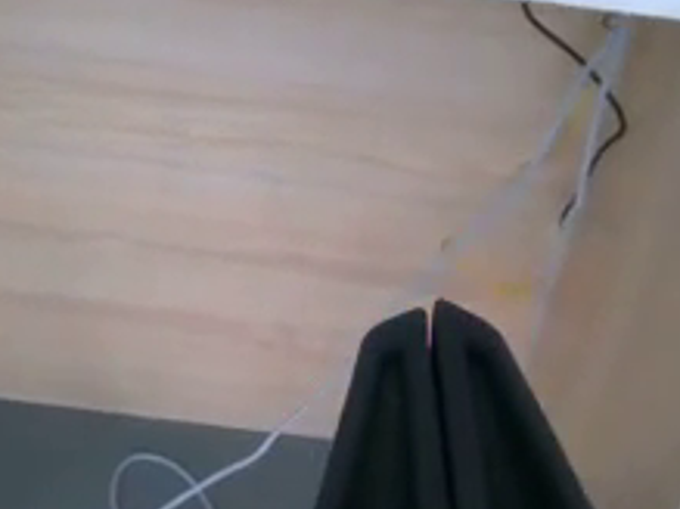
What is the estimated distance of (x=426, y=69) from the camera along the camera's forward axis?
921mm

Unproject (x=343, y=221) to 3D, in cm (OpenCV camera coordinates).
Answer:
(0.5, -2.9, 104.8)

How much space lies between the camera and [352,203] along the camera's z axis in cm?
103.1

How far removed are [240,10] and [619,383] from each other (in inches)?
17.53

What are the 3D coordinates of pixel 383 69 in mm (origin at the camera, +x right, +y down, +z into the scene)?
(40, -158, 926)

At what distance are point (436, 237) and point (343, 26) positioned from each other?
0.813 feet

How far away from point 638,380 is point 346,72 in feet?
1.282

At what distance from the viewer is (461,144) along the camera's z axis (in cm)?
96.7

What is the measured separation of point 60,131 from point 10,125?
0.158 ft

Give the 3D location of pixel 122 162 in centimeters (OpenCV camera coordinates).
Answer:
(-21.1, -8.6, 102.6)

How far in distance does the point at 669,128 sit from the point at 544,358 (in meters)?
0.382

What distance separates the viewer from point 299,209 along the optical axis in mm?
1041

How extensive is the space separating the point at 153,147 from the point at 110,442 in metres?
0.430

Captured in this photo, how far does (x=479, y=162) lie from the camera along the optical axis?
978mm

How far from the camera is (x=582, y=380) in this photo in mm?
875

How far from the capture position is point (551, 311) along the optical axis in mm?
1038

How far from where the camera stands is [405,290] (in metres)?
1.107

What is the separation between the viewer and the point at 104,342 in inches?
47.63
